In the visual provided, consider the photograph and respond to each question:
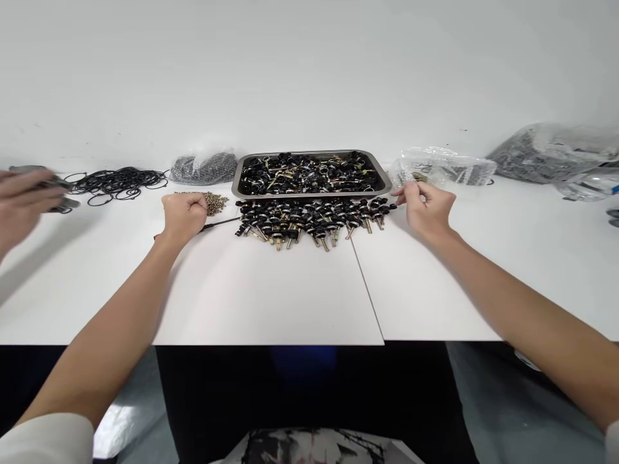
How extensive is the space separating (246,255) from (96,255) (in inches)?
12.26

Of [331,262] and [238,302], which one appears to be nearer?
[238,302]

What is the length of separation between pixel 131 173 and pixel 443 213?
0.662 metres

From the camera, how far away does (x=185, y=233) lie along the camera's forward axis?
26.2 centimetres

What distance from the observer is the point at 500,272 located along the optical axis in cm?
30.9

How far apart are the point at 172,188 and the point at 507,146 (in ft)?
2.585

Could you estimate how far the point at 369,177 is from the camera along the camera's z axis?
447mm

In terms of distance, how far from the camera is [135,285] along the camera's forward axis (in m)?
0.221

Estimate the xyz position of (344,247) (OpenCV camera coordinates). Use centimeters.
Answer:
(5.7, 3.4, 35.5)

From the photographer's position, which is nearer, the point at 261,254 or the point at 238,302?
the point at 238,302

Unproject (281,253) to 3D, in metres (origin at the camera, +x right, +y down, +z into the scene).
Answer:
(-0.049, 0.048, 0.331)

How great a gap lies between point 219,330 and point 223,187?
0.378m

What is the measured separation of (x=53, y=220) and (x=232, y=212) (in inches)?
14.58

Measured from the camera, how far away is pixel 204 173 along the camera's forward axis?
1.288 ft

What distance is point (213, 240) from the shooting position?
0.337 metres

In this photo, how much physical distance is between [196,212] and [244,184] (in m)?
0.186

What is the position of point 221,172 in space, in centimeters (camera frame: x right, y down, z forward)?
(-19.6, -17.8, 42.1)

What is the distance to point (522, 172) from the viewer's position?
51.0cm

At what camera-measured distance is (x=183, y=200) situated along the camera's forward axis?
0.250m

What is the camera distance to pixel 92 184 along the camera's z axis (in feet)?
1.345
